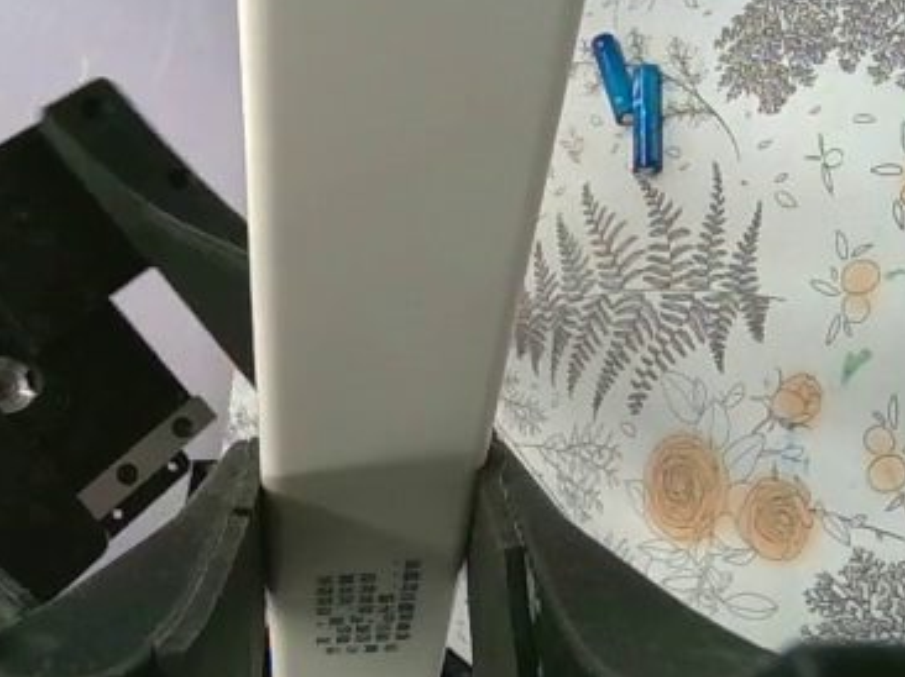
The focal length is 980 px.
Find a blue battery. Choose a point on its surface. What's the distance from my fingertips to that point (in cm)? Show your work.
Where the fingertips would meet: at (377, 467), depth ~ 14.9 cm
Blue battery: at (646, 77), depth ~ 38.4 cm
Forward = object depth - fingertip depth = 38.4 - 14.9 = 23.5 cm
Right of the fingertips ~ 10.4 cm
Down from the fingertips ~ -12.4 cm
Distance = sqrt(forward**2 + right**2 + down**2) = sqrt(23.5**2 + 10.4**2 + (-12.4)**2) = 28.5 cm
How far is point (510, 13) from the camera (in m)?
0.08
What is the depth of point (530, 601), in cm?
9.6
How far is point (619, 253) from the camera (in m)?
0.40
